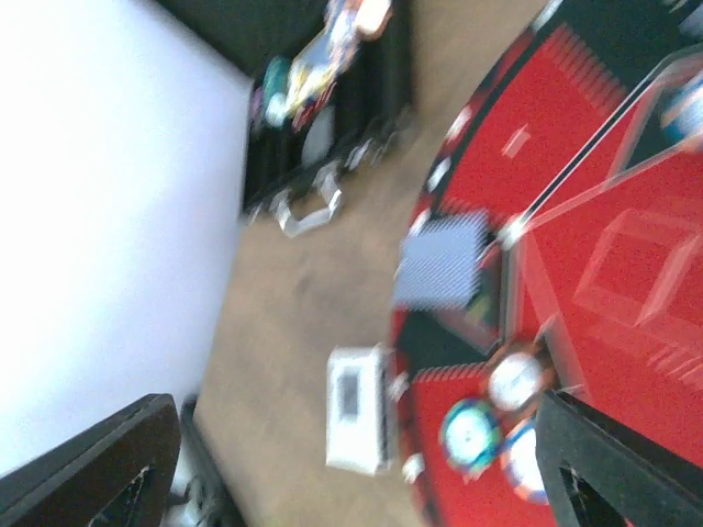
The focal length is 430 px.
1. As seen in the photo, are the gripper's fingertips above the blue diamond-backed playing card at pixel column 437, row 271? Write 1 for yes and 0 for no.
0
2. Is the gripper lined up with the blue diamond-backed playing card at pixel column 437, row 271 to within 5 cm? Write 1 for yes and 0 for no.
0
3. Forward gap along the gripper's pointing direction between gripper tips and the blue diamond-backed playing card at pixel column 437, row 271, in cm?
21.2 cm
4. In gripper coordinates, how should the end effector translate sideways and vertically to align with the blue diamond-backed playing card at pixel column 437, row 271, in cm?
6.0 cm right, then 6.7 cm down
